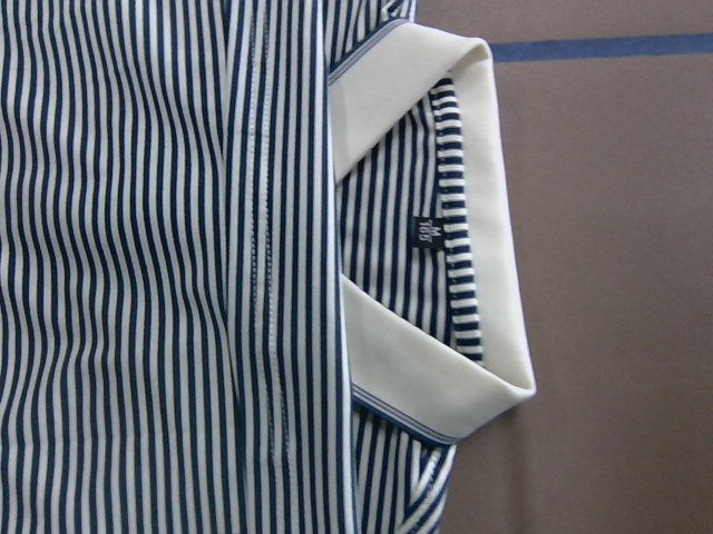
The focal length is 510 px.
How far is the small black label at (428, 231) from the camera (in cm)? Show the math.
True size: about 1.3 cm
Endpoints: (428, 217), (428, 247)
Size in the image = 247 - 217 = 30 px
Depth = focal length * true size / size in the image = 510 * 1.3 / 30 = 22.1 cm
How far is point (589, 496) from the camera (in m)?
0.221
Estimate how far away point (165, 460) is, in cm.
22.1
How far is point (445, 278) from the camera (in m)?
0.226
